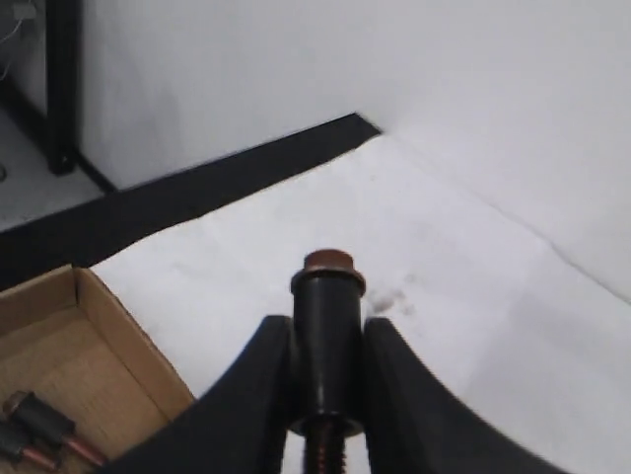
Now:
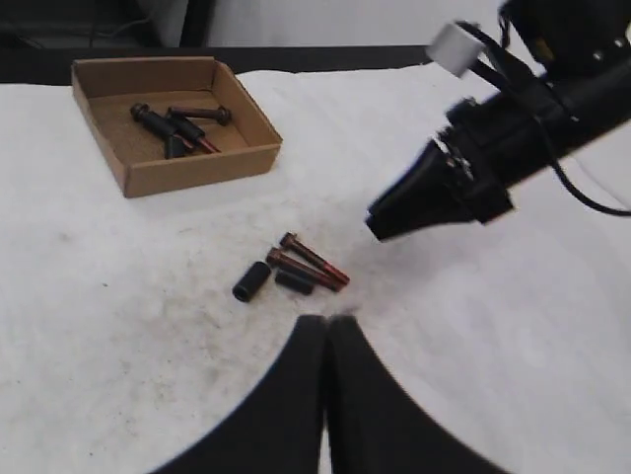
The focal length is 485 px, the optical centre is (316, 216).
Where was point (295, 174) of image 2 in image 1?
hidden
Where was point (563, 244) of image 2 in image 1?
[567, 388]
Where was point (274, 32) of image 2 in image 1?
[163, 90]
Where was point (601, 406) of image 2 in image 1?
out of view
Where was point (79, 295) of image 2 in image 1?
out of view
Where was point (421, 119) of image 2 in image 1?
[368, 240]
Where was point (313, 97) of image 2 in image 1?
[229, 253]
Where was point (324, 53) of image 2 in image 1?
[233, 169]
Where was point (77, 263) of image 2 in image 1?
out of view
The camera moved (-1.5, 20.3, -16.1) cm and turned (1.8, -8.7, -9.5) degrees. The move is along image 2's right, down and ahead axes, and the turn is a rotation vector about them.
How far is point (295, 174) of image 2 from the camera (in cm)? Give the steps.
Same point in image 1: hidden, so can't triangulate
Estimated depth ≈ 53.2 cm
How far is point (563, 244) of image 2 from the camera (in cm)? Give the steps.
Same point in image 1: (567, 388)
Lens distortion: small
Without the rotation = (567, 388) rotated by (-1.8, 8.7, 9.5) degrees = (635, 473)
Disparity in y = 473 − 244 = 229 px
Pixels from centre = 473 − 216 = 257 px
Depth = (focal length × move down − pixels from centre × move ahead) ÷ disparity = (485 × 20.3 − 257 × (-16.1)) ÷ 229 = (9845.5 − (-4137.7)) ÷ 229 = 13983.2 ÷ 229 = 61.1 cm
